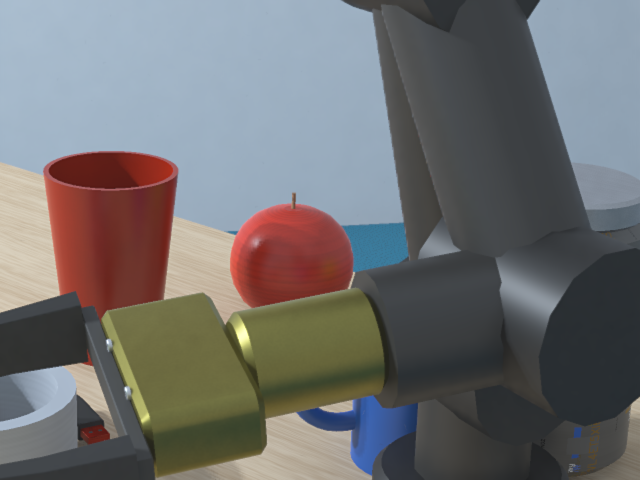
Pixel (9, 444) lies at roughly 0.71 metres from the camera.
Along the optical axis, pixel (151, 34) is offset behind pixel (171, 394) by 2.97 metres.
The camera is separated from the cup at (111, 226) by 0.85 metres.
